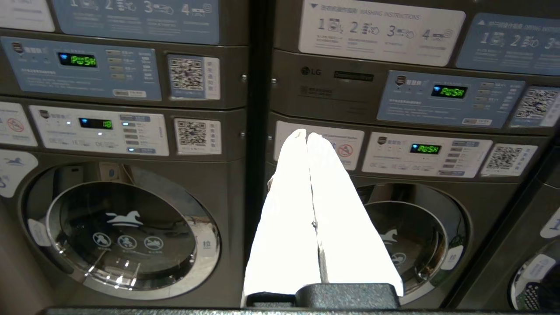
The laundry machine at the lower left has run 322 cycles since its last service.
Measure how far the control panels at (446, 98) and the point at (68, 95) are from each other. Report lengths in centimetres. 76.7 cm
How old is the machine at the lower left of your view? Can't tell from the photo.
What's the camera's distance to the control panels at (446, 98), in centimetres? 58.3 cm
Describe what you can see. Your white gripper fingers point towards a bank of dark grey, stacked laundry machines with round glass doors, lit green displays and printed stickers.
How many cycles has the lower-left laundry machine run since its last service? It has run 322 cycles since its last service.
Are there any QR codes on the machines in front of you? Yes, there are QR codes on the fronts of the machines.
